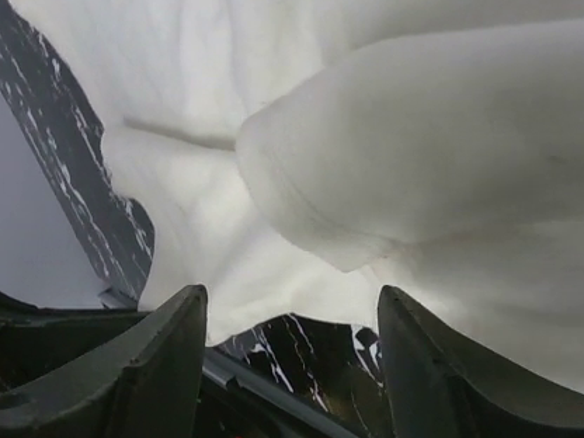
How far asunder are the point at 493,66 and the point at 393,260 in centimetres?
7.9

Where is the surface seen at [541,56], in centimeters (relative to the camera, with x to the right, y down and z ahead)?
(4.9, -3.2, 10.7)

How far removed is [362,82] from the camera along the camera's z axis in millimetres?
132

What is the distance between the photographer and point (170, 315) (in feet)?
0.398

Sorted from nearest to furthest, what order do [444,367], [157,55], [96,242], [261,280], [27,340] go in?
[444,367] < [261,280] < [157,55] < [27,340] < [96,242]

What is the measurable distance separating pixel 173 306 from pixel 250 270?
0.119m

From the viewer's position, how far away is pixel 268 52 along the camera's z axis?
7.71 inches

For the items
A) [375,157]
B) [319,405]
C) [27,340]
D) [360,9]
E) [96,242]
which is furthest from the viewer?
[96,242]

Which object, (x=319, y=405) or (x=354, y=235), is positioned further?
(x=319, y=405)

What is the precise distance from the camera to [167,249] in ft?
1.065

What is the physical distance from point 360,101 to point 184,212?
6.94 inches

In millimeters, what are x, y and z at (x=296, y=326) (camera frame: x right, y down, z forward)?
(3, 57, 293)

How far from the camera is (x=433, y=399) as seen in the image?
0.095 meters

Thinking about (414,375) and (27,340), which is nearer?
(414,375)

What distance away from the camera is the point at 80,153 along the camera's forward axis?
0.461 m

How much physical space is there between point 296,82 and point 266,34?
2.0 cm

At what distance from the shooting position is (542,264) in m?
0.143

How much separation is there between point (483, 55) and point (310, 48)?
0.076 meters

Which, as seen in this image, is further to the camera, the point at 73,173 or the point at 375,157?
the point at 73,173

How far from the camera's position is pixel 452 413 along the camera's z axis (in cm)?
8.3

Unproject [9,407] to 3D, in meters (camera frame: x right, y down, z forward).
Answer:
(-0.037, 0.025, 0.072)

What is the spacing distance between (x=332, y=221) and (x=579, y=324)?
2.89 inches

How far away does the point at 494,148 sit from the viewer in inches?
4.71
